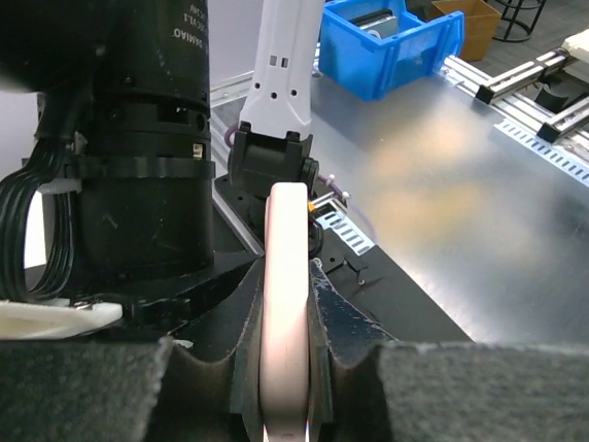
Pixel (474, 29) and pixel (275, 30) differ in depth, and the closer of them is pixel (275, 30).
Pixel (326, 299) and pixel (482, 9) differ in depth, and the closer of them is pixel (326, 299).
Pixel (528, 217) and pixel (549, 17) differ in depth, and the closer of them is pixel (528, 217).
